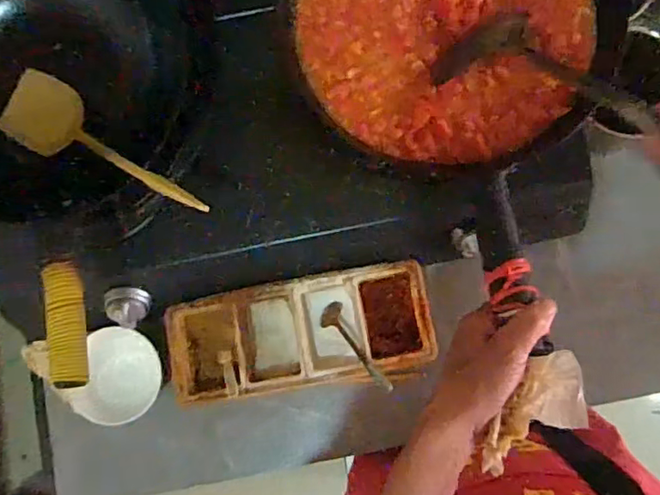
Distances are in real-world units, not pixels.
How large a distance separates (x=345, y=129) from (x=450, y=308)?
291 mm

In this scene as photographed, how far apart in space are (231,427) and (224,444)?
0.030 m

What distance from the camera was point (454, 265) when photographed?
72.9 cm

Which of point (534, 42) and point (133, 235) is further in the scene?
point (133, 235)

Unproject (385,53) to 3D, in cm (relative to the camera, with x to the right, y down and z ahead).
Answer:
(5.7, -19.6, 57.6)

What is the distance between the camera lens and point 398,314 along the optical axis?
0.717m

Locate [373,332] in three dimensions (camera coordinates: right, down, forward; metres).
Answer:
(0.055, 0.106, 0.713)

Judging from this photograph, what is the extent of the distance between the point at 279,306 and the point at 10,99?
14.99 inches

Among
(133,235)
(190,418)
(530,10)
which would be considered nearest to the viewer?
(530,10)

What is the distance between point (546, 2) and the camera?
0.574 m

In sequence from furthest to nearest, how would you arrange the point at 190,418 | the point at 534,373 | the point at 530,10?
the point at 190,418
the point at 530,10
the point at 534,373

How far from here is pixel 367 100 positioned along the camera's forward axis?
0.576 meters

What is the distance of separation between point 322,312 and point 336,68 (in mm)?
301

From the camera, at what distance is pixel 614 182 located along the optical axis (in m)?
0.704

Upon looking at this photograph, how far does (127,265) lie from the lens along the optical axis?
27.06 inches

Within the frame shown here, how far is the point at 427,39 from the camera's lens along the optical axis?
572mm

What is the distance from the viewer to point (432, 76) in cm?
56.7

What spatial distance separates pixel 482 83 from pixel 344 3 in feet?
0.536

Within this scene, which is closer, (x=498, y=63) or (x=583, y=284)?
(x=498, y=63)

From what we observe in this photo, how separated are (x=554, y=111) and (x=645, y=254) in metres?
0.276

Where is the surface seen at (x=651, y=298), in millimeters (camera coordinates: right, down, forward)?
(416, 66, 710)

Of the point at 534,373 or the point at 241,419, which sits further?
the point at 241,419

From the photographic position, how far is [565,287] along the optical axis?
0.748 metres
